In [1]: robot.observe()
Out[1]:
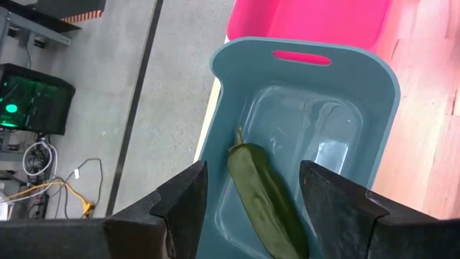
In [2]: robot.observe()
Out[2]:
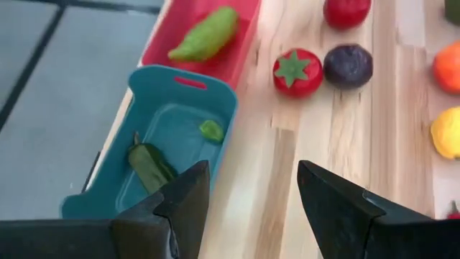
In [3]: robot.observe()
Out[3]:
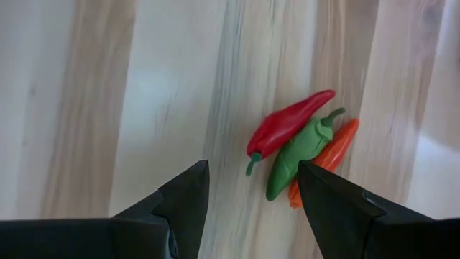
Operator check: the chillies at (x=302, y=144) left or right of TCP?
right
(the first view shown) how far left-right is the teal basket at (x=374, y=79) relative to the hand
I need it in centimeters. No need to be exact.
right: 8
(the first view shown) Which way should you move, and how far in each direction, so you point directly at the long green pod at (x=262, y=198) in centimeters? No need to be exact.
right: 2; down: 7
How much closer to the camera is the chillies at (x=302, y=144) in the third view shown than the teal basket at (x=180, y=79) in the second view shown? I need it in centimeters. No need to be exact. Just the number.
17
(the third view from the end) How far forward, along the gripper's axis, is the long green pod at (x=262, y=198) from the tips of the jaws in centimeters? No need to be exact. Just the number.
8
